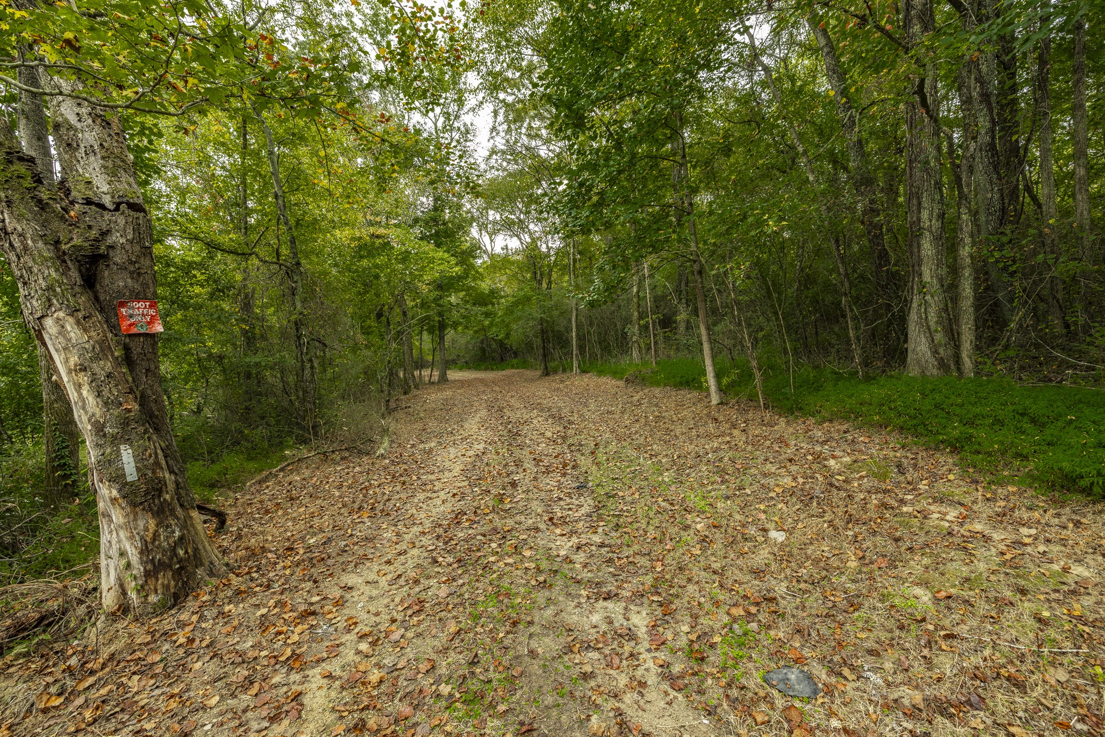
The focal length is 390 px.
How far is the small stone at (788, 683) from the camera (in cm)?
266.0
